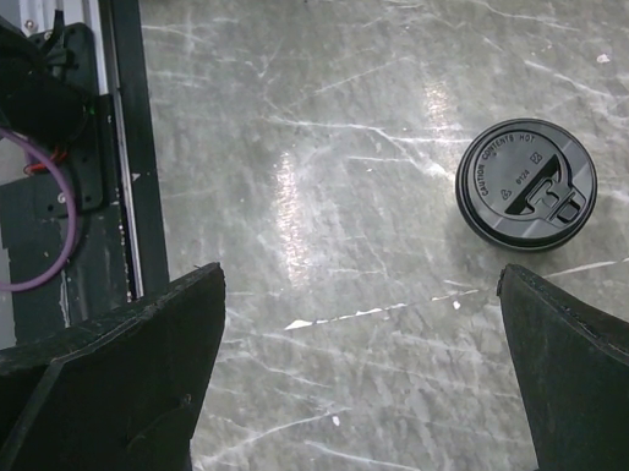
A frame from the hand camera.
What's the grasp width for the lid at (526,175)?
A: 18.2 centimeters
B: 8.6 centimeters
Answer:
B
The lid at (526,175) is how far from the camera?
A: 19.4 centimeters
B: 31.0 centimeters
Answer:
B
